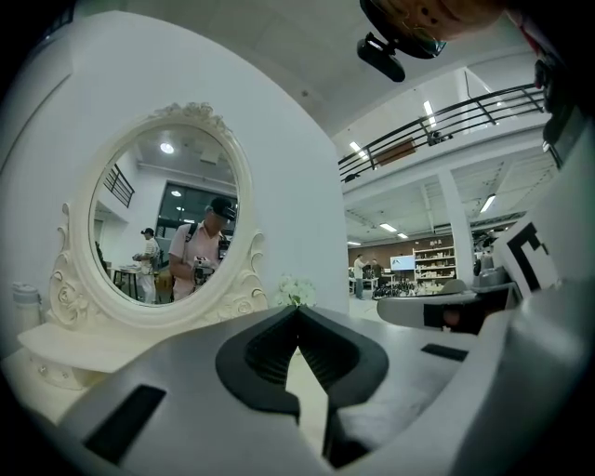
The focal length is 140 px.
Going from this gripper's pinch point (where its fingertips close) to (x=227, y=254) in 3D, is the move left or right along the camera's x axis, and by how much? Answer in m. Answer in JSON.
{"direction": "left", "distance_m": 0.201}

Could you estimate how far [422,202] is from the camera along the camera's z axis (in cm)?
266.9

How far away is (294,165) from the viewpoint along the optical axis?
63.7 cm

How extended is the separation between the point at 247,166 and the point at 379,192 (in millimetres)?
2728

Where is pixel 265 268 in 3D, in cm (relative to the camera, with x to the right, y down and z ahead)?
(-10.2, 10.1, 44.7)

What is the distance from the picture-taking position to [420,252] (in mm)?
4534

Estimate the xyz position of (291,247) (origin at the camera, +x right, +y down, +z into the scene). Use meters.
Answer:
(-0.019, 0.041, 0.541)

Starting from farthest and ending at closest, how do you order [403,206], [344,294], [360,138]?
[360,138], [403,206], [344,294]

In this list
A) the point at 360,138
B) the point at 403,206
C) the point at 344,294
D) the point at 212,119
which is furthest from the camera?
the point at 360,138

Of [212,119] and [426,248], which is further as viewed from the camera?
[426,248]

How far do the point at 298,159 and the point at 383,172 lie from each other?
2395 millimetres

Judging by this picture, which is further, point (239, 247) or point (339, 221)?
point (339, 221)

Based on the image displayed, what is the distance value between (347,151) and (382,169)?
2879 mm

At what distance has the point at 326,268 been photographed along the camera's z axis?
675 mm

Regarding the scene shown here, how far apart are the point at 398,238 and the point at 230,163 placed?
6563mm

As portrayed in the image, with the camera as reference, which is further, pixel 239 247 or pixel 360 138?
pixel 360 138

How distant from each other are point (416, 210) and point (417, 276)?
306.8 centimetres

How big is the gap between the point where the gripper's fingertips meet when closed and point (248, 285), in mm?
331

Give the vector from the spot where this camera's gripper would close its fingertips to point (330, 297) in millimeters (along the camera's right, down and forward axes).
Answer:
(162, 251, 549)

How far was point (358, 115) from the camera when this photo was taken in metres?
3.167

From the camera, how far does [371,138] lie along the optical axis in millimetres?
3732

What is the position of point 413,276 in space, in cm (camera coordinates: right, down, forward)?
(468.6, 158.0, 456.2)

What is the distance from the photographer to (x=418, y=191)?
2.213 m

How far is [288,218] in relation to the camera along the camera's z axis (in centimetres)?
55.5

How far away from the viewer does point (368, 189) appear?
258.8cm

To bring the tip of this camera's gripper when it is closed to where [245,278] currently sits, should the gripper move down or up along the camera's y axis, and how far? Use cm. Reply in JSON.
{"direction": "down", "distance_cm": 6.5}

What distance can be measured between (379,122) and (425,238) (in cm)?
461.4
